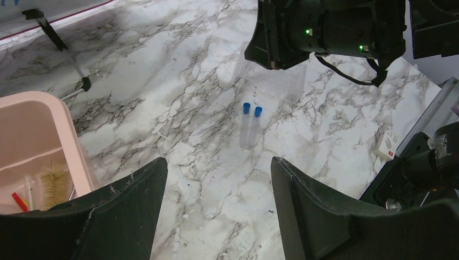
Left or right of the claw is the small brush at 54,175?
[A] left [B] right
[A]

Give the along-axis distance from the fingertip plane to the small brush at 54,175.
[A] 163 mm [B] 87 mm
[B]

